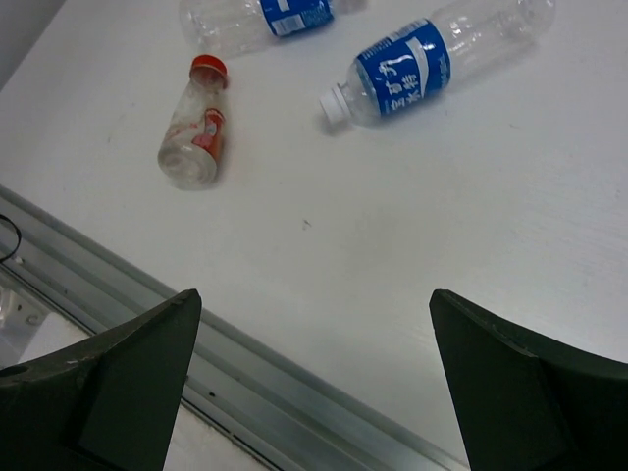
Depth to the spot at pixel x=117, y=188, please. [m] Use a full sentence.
From the lens, the spot at pixel x=117, y=188 is about 0.450 m away.
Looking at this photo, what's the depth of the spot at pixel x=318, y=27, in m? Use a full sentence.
From where the picture was taken, the spot at pixel x=318, y=27 is about 0.444 m away.
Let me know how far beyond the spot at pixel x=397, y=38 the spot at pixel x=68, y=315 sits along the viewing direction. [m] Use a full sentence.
Measured from the camera, the spot at pixel x=68, y=315 sits behind the spot at pixel x=397, y=38 by 0.085 m.
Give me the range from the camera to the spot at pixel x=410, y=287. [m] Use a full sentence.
The range from the camera to the spot at pixel x=410, y=287 is 0.322 m.
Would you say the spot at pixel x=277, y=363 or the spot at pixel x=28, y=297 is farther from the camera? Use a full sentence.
Between the spot at pixel x=277, y=363 and the spot at pixel x=28, y=297, the one lying at greater depth is the spot at pixel x=28, y=297.
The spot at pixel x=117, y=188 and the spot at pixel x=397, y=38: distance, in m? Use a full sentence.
The spot at pixel x=117, y=188 and the spot at pixel x=397, y=38 are 0.347 m apart.
